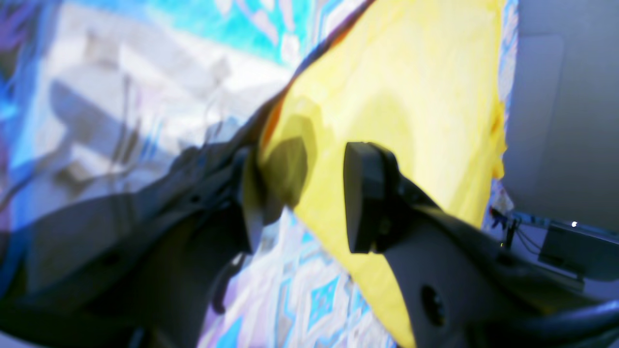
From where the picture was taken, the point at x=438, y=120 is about 0.235 meters away.
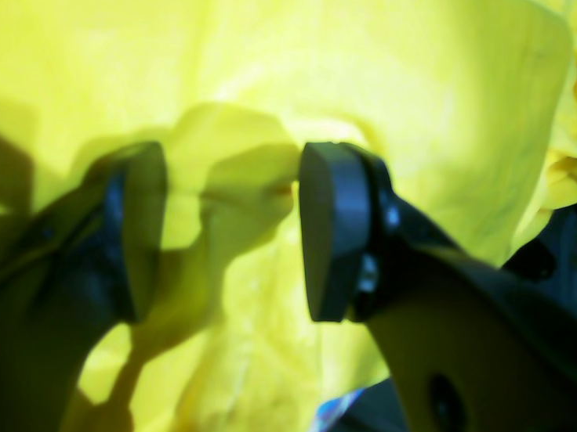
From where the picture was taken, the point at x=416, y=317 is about 0.081 meters away.
